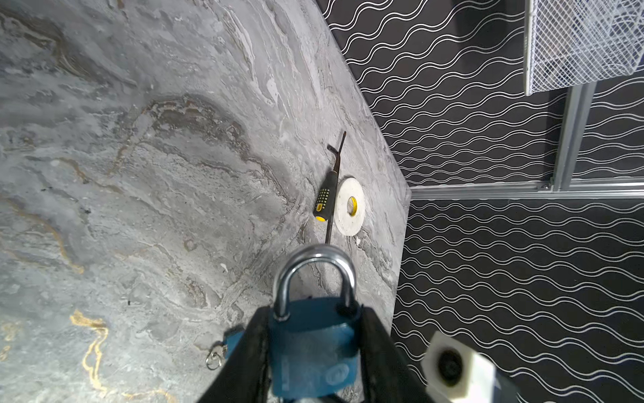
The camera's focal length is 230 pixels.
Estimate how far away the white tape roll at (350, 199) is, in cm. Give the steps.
Real size ≈ 12.0 cm
Edge pixels: (346, 235), (354, 178)
Apparent size = √((354 - 346)² + (235 - 178)²) = 58 px
Distance from the camera = focal length × real size / apparent size = 230 × 12.0 / 58 = 47.6 cm
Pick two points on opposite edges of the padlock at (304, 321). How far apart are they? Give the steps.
Real size ≈ 3.3 cm
Edge pixels: (269, 322), (358, 321)
Apparent size = √((358 - 269)² + (322 - 321)²) = 89 px
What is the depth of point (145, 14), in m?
0.22
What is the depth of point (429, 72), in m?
0.52
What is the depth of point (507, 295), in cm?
58.5
